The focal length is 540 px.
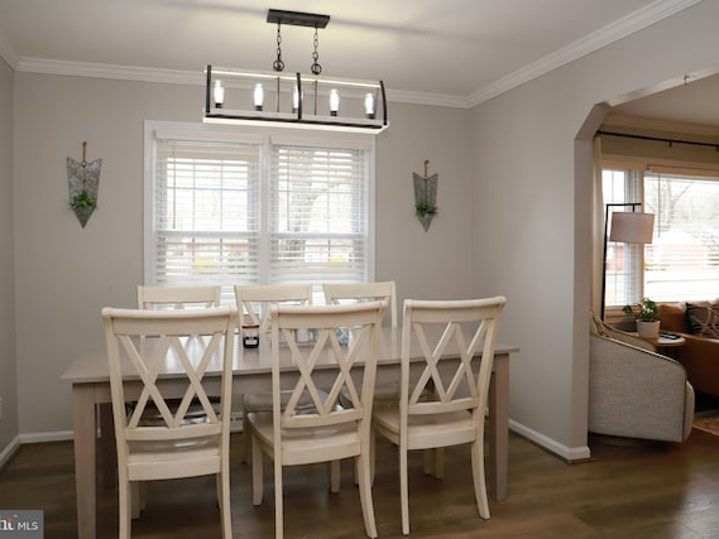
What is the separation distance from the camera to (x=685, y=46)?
2678mm

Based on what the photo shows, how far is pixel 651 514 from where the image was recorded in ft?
8.92

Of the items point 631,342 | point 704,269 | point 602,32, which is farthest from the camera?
point 704,269

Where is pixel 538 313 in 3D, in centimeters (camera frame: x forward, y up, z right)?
(379, -31, 127)

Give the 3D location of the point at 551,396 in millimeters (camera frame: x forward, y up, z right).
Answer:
(3668, -875, 1317)

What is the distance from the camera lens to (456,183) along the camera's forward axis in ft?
15.1

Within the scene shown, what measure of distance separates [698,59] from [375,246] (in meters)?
2.49

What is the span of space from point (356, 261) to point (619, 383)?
83.2 inches

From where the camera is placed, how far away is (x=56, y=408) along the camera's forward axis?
12.4 ft

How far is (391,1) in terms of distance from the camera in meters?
2.79

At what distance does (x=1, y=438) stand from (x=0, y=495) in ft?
1.79

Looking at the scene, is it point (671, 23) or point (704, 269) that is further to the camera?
point (704, 269)

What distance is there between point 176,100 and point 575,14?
2732mm

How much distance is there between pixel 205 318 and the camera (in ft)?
6.93

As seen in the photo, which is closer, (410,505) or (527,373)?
(410,505)

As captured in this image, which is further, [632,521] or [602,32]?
[602,32]

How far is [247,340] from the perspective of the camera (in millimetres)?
2840

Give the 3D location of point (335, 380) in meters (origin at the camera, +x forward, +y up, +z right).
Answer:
(2.54, -0.53, -0.11)

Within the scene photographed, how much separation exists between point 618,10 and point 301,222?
8.28 feet

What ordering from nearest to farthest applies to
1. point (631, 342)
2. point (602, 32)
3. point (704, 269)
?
1. point (602, 32)
2. point (631, 342)
3. point (704, 269)

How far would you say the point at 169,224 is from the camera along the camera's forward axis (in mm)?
3968

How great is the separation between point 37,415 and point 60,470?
2.22 ft

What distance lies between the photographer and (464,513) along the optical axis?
273cm
